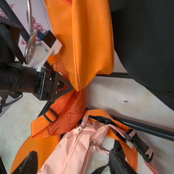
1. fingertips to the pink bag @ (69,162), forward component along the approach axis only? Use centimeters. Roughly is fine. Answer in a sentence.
The approach-axis offset between the TCP and the pink bag @ (69,162) is 10 cm.
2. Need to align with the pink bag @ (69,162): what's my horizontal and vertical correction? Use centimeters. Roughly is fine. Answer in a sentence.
In the plane normal to the approach direction, the tool must move to align with the pink bag @ (69,162) by 1 cm to the left and 16 cm down.
